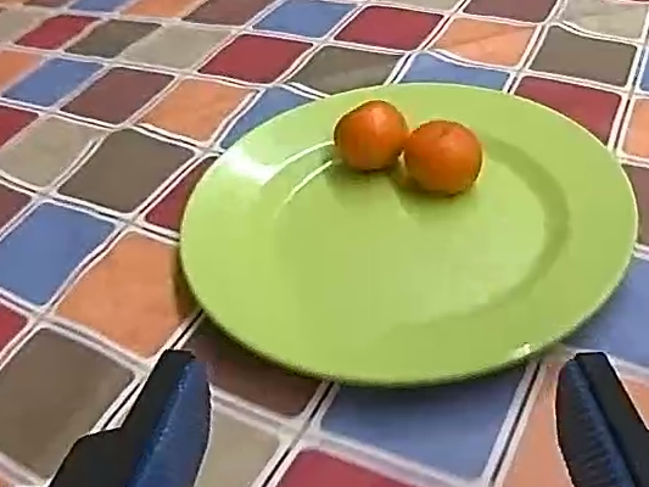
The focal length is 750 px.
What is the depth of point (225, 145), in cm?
45.2
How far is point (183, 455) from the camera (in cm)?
10.7
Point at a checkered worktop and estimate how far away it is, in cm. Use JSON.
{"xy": [3, 129], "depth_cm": 50.1}
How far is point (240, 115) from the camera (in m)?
0.480
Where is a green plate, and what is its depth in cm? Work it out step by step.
Location: (319, 287)
Edges: (179, 235), (637, 235)
Apparent size = 637 - 179 = 458 px
Physical size: about 21.8 cm
Distance from the camera = focal length * physical size / apparent size = 750 * 21.8 / 458 = 35.7 cm
